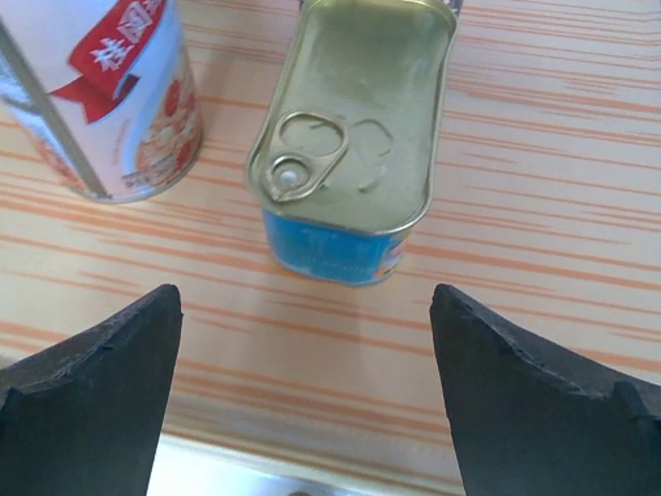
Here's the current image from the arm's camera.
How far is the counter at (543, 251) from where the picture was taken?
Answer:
The counter at (543, 251) sits about 195 mm away.
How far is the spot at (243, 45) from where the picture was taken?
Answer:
The spot at (243, 45) sits about 239 mm away.
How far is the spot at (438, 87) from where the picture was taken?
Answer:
The spot at (438, 87) sits about 168 mm away.
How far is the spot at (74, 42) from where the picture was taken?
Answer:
The spot at (74, 42) sits about 129 mm away.
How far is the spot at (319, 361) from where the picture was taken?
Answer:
The spot at (319, 361) sits about 172 mm away.
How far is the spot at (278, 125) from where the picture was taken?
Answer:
The spot at (278, 125) sits about 158 mm away.
